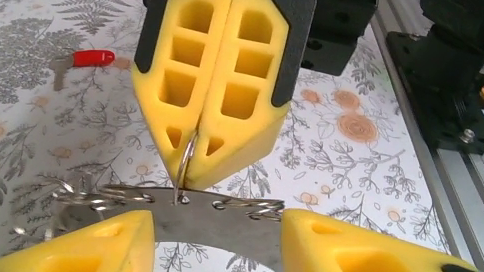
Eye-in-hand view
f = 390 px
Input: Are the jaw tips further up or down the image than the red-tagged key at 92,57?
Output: Down.
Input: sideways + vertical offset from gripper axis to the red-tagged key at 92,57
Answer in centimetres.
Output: 12.7 centimetres to the left and 8.1 centimetres down.
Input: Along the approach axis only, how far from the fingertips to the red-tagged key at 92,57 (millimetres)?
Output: 311 millimetres.
